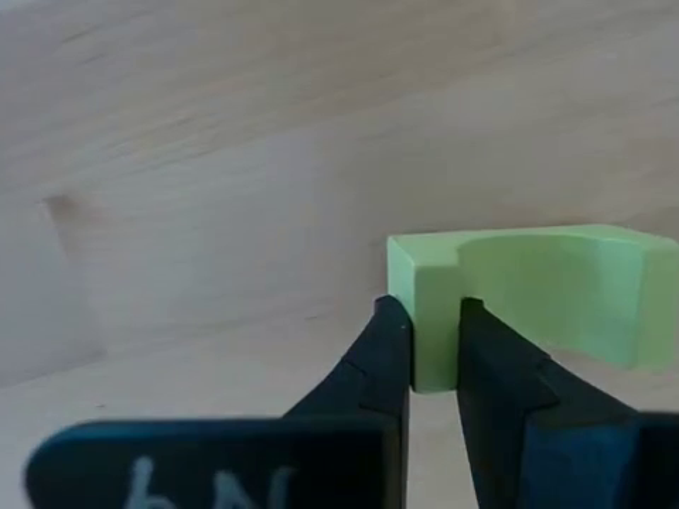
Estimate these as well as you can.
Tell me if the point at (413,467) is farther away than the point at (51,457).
Yes.
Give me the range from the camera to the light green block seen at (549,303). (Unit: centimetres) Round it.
~11 centimeters.
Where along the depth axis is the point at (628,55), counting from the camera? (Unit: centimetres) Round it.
~10 centimeters.
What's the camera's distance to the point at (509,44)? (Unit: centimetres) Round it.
~11 centimeters.
